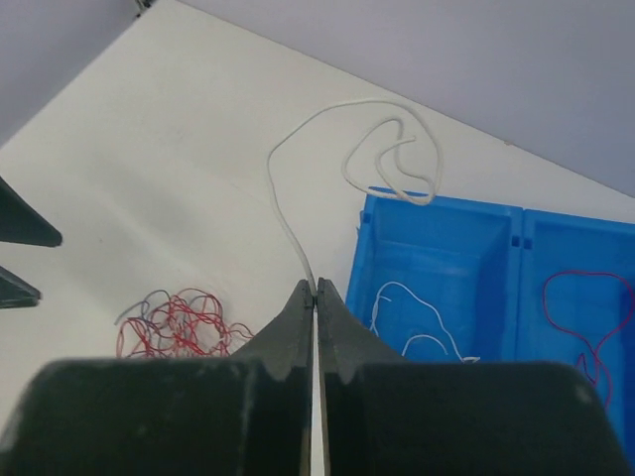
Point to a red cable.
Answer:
(585,317)

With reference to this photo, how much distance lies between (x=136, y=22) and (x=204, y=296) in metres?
0.573

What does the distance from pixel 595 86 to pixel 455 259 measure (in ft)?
0.747

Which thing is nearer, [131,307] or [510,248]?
[510,248]

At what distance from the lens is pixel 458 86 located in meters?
0.500

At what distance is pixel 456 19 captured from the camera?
0.424 m

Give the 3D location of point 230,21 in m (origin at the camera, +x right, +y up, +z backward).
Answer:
(-0.158, 0.397, -0.686)

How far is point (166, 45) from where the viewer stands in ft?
2.262

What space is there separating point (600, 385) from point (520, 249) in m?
0.182

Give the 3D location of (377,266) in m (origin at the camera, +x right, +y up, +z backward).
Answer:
(0.072, -0.028, -0.478)

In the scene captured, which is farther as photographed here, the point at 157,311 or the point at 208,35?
the point at 208,35

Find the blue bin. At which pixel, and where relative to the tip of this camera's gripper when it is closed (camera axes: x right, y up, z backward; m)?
[446, 205], offset (0.128, 0.055, -0.233)

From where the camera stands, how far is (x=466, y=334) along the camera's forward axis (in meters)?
0.432

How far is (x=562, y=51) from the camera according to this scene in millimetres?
384

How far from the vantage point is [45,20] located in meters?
0.672

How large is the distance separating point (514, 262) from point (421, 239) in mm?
121

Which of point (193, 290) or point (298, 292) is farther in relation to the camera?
point (193, 290)

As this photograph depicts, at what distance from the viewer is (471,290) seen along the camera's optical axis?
17.77 inches

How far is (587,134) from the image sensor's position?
0.443 meters
